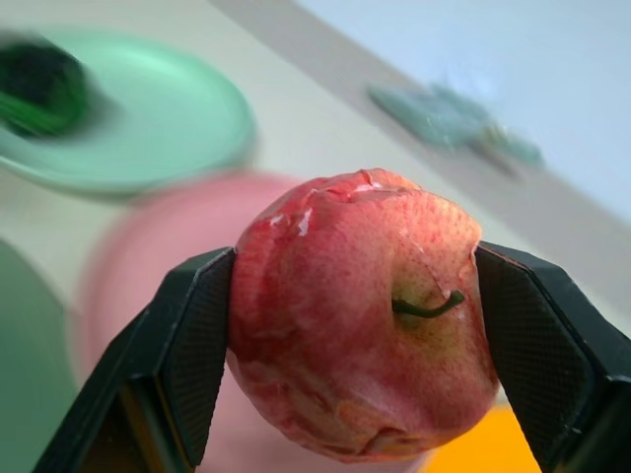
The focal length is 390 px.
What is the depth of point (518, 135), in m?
0.48
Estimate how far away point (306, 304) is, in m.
0.08
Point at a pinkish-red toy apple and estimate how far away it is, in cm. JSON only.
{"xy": [358, 352], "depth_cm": 7.9}
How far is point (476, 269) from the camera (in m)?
0.10
